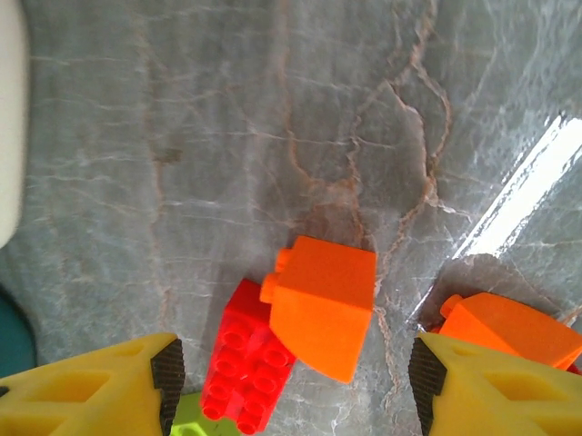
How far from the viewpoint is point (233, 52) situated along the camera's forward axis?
0.108m

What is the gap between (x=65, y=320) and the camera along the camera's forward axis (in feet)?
0.614

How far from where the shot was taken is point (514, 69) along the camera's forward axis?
0.093 metres

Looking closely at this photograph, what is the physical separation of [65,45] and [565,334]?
0.189 m

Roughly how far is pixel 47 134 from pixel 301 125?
4.01 inches

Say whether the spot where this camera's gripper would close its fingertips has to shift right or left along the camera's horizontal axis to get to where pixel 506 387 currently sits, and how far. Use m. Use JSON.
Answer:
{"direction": "right", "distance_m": 0.042}

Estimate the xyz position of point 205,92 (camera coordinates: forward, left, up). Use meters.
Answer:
(0.115, 0.029, 0.040)

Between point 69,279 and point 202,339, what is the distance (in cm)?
7.2

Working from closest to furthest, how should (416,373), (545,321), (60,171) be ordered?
1. (416,373)
2. (545,321)
3. (60,171)

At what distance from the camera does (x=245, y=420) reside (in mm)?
150

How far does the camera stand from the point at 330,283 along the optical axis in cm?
10.7

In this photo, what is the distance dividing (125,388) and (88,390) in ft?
0.041

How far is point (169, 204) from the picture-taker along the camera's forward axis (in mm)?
138

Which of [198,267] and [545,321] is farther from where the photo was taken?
[198,267]

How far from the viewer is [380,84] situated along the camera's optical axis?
102mm

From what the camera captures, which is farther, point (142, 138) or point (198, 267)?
point (198, 267)

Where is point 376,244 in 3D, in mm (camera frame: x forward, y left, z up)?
(124, -29, -10)

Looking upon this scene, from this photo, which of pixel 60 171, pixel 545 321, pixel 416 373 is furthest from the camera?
pixel 60 171

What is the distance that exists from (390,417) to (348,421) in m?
0.020

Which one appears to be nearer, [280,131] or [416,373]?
[416,373]

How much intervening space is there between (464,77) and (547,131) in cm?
2.8

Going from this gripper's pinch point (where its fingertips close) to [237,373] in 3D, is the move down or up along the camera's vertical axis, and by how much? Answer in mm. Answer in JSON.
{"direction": "down", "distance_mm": 28}

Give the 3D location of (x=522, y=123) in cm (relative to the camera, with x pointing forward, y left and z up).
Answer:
(9.7, -6.3, 2.5)

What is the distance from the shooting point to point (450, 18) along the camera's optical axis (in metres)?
0.091

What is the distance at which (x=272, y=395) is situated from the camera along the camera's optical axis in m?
0.143

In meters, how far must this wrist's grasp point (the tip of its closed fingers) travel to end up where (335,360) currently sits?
0.022

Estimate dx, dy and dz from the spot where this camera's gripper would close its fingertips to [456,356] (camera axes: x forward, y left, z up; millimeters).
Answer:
(-18, -34, 5)
